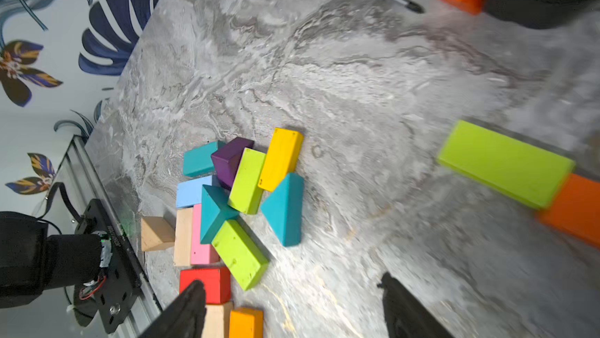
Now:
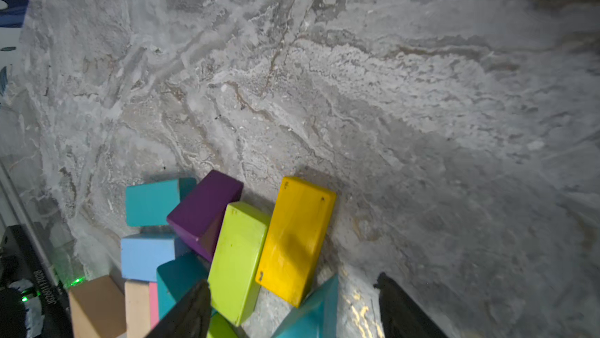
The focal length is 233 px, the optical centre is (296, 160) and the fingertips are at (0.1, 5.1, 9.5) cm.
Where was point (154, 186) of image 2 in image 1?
[202, 147]
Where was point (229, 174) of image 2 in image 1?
[247, 137]
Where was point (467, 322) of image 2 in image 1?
[365, 187]
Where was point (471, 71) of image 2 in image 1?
[363, 69]
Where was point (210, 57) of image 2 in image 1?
[240, 77]
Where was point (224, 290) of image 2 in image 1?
[239, 195]
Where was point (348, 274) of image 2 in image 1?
[308, 177]
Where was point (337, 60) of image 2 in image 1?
[305, 71]
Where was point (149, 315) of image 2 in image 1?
[191, 226]
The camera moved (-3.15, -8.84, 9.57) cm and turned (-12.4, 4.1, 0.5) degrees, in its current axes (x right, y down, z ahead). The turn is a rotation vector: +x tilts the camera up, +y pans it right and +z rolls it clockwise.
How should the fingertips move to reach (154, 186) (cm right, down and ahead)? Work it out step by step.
In image 1: (202, 147)
Lens distortion: small
With the camera's turn undone = (202, 147) rotated by (12.4, -4.1, -0.5) degrees = (178, 95)
Disparity in y = 95 − 186 = -91 px
Pixels from centre = 95 − 160 = -65 px
Depth = (focal length × move down − pixels from centre × move ahead) / disparity = (233 × (-8.84) − (-65) × 9.57) / (-91) = (-2059.72 − (-622.05)) / (-91) = -1437.67 / (-91) = 15.8 cm
Right of the camera = (x − centre x) × depth / focal length = (154 − 296) × 15.8 / 233 = -9.6 cm
Down from the camera = (y − centre y) × depth / focal length = (186 − 160) × 15.8 / 233 = 1.8 cm
Offset = (right, down, depth) − fingertips = (-9.6, 1.8, 15.8) − (0.1, 5.1, 9.5) = (-9.7, -3.3, 6.3) cm
Would the fingertips close on that exact spot? no
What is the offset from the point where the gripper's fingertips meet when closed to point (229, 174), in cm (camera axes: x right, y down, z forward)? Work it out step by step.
In image 1: (247, 137)
Lens distortion: small
With the camera's turn undone = (247, 137) rotated by (12.4, -4.1, -0.5) degrees = (226, 84)
Disparity in y = 84 − 174 = -90 px
Pixels from centre = 84 − 160 = -76 px
Depth = (focal length × move down − pixels from centre × move ahead) / disparity = (233 × (-8.84) − (-76) × 9.57) / (-90) = (-2059.72 − (-727.32)) / (-90) = -1332.4 / (-90) = 14.8 cm
Right of the camera = (x − centre x) × depth / focal length = (229 − 296) × 14.8 / 233 = -4.3 cm
Down from the camera = (y − centre y) × depth / focal length = (174 − 160) × 14.8 / 233 = 0.9 cm
Offset = (right, down, depth) − fingertips = (-4.3, 0.9, 14.8) − (0.1, 5.1, 9.5) = (-4.4, -4.2, 5.3) cm
Would the fingertips close on that exact spot? no
